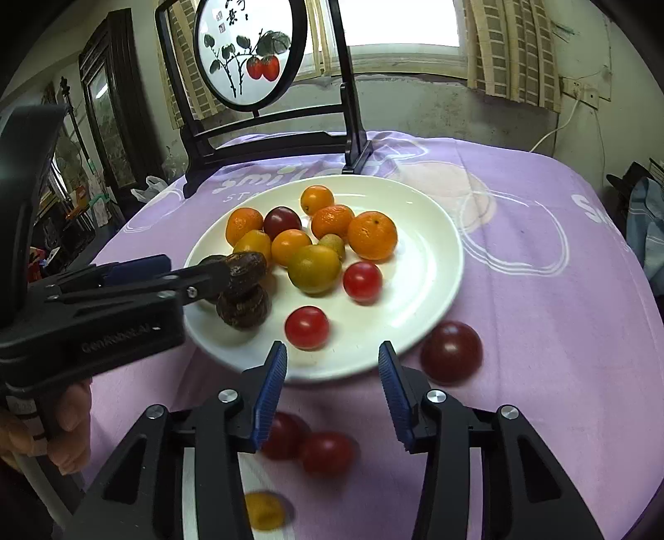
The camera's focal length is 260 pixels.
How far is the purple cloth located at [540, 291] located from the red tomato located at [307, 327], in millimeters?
200 mm
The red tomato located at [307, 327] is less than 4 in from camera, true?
no
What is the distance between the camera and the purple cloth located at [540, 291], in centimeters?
17 cm
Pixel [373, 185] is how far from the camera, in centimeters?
28 cm
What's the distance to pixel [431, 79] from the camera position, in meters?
0.65 m
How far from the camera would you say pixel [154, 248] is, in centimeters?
32 cm
